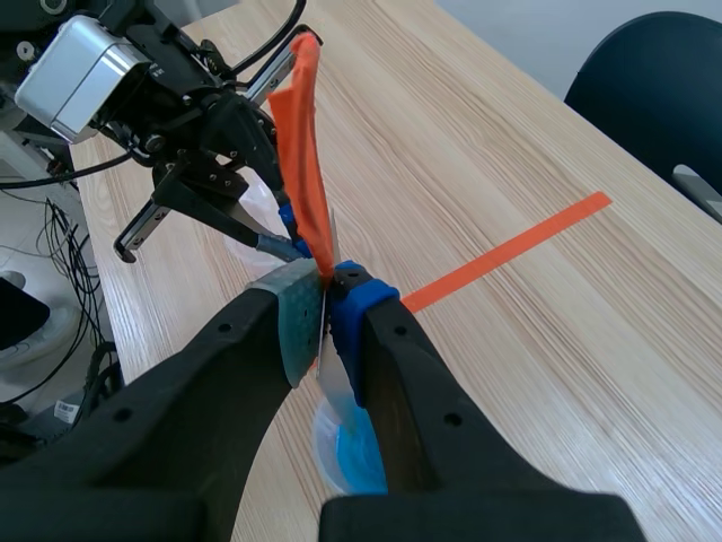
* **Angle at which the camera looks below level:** 59°
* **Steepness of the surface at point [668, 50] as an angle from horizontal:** 59°
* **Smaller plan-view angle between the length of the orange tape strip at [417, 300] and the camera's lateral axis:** 27°
